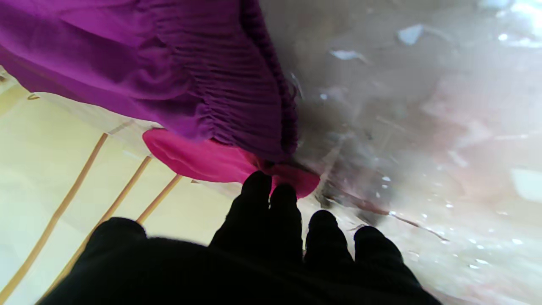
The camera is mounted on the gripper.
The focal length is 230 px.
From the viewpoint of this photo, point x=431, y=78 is 73 millimetres away.
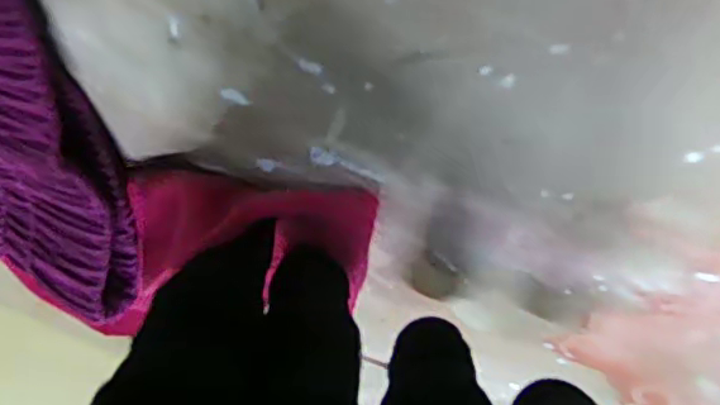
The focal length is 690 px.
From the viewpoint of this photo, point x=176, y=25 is 126 millimetres away.
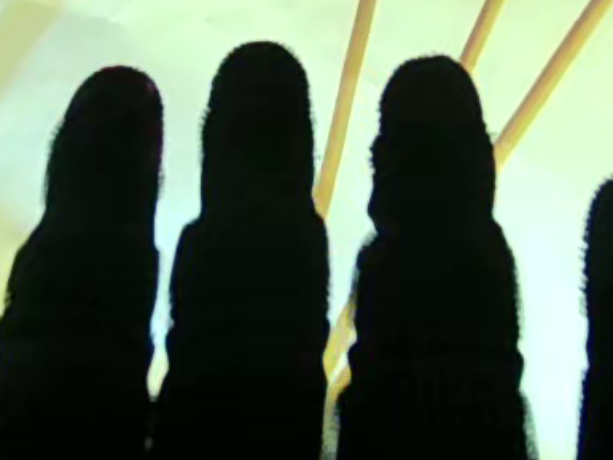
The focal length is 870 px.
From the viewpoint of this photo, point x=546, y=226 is 553 millimetres away.
